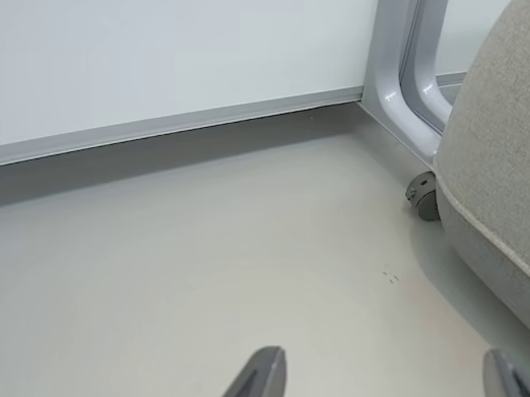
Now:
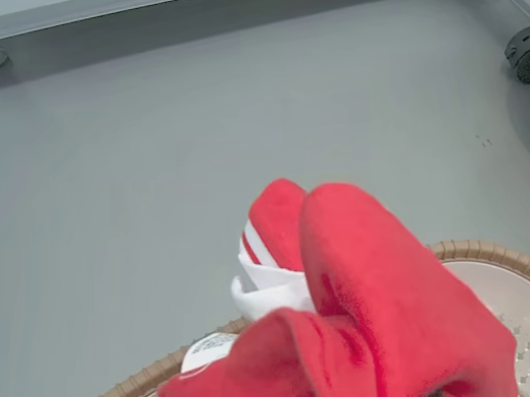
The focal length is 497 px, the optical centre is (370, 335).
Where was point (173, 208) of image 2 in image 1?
[63, 365]
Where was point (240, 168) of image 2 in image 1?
[140, 316]
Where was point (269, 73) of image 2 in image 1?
[174, 217]
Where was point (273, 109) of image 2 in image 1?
[178, 253]
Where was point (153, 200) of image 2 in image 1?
[41, 357]
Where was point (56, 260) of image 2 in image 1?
out of view
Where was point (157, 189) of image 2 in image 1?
[46, 344]
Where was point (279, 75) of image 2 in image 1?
[185, 219]
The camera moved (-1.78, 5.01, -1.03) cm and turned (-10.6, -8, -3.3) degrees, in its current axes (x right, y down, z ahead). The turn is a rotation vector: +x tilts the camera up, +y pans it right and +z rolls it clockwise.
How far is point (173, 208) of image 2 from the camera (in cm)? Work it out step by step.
In image 1: (63, 365)
Lens distortion: too large to triangulate
Estimated depth ≈ 45.7 cm
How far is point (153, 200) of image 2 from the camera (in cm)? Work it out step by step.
In image 1: (41, 357)
Lens distortion: too large to triangulate
Estimated depth ≈ 45.8 cm
